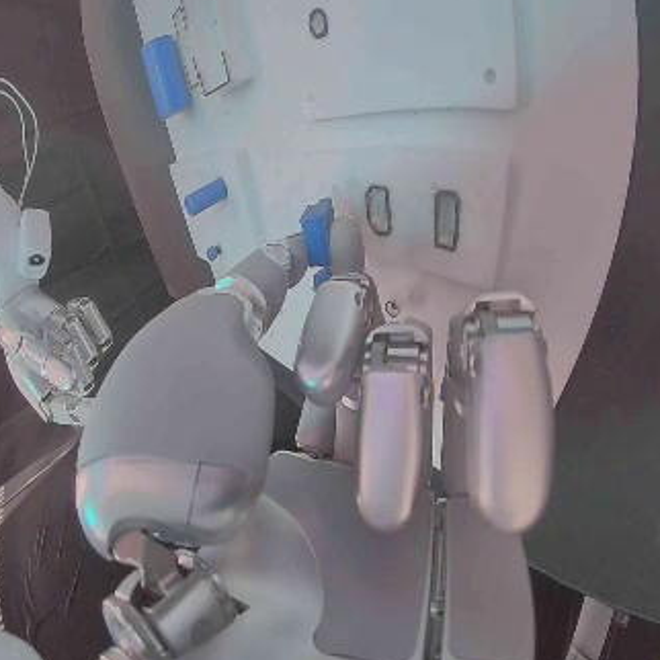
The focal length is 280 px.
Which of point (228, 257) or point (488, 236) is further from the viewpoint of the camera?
point (228, 257)

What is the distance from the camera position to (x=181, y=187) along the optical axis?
0.889ft

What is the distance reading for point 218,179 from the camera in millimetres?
210

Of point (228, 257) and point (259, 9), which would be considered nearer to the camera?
point (259, 9)

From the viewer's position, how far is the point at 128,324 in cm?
101.9

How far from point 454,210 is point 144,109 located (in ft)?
1.32

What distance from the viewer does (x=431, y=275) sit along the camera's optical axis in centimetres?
15.2

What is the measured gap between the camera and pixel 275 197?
20.2 cm

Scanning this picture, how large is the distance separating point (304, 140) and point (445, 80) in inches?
3.72

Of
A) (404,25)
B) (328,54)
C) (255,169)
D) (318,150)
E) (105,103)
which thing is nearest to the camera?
(404,25)

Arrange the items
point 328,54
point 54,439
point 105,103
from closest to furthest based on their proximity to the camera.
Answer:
1. point 328,54
2. point 105,103
3. point 54,439

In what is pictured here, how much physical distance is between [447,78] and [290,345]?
0.842 feet

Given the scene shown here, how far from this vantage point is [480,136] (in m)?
0.10

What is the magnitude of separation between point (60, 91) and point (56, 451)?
1087 millimetres

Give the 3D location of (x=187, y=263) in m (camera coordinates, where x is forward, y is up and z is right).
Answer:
(0.426, 0.090, -0.243)

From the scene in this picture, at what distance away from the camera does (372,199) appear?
5.67 inches

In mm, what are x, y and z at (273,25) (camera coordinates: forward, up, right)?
(120, 142, -28)

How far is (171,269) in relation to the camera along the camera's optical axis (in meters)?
0.52

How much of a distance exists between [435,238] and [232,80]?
0.15 metres

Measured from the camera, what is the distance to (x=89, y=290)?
803 mm

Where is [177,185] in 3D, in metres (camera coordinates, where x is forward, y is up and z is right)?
(0.275, 0.136, -0.178)

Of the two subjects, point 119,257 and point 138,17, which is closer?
point 138,17

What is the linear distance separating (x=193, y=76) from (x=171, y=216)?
0.871ft
